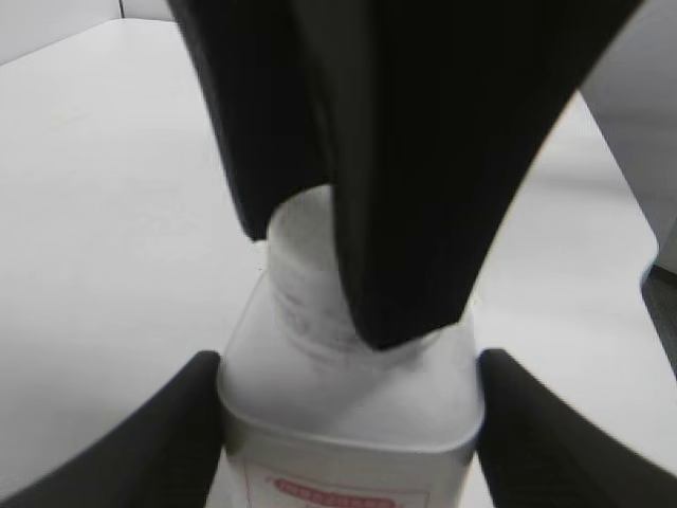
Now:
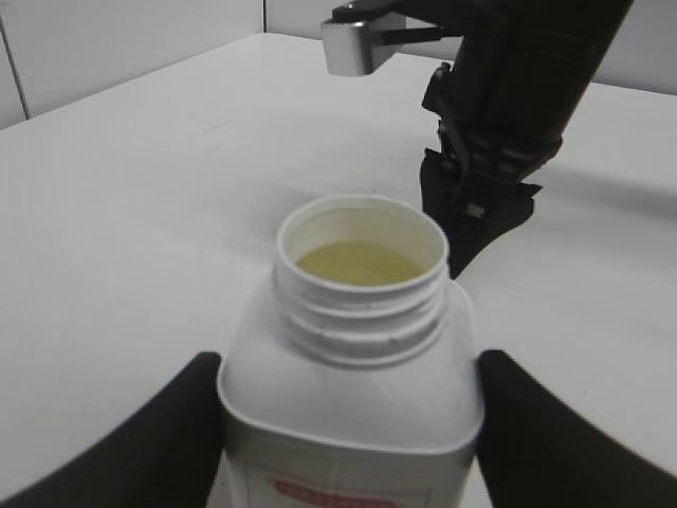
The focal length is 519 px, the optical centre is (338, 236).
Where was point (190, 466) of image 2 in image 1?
on the gripper
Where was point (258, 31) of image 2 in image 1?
[115, 17]
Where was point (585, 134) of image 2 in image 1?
hidden
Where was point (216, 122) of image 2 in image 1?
[74, 118]
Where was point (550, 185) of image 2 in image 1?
hidden
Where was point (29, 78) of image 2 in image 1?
out of view
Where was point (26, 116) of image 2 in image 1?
out of view
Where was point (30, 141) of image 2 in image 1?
out of view
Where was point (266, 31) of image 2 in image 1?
[124, 16]
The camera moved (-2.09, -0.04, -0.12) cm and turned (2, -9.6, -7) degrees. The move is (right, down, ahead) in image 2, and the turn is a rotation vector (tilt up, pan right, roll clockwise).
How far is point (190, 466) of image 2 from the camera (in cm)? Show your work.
In image 1: it moves with the camera, so can't triangulate
Estimated depth ≈ 9.6 cm
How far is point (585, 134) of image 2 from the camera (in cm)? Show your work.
In image 1: hidden, so can't triangulate
Estimated depth ≈ 46.6 cm
